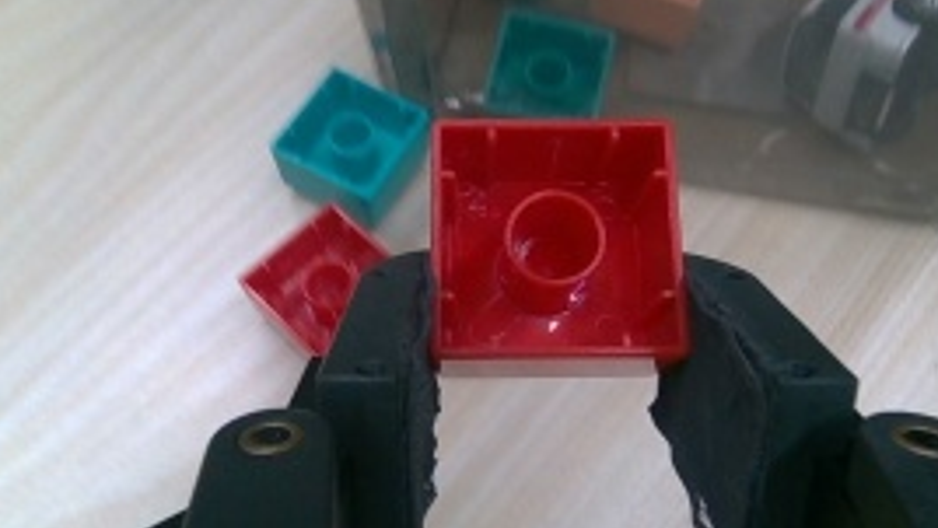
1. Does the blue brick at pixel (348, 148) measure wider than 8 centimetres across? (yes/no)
No
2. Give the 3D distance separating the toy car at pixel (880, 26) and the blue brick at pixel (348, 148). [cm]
13.5 centimetres
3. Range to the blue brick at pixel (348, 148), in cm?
21.5 centimetres
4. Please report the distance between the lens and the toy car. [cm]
15.0 centimetres
